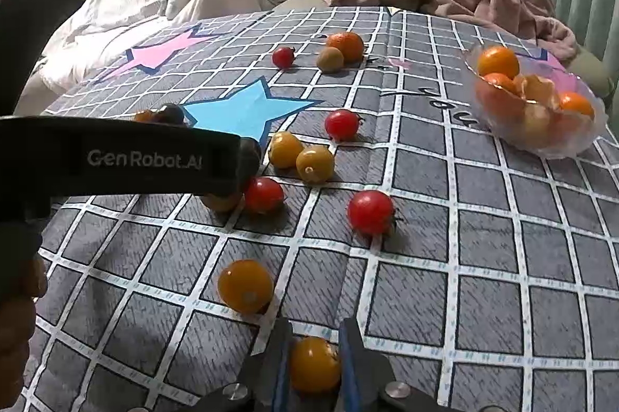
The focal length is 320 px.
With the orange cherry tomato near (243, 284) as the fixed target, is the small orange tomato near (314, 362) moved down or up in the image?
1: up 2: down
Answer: 1
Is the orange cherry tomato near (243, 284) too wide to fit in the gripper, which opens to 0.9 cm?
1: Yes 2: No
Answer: 1
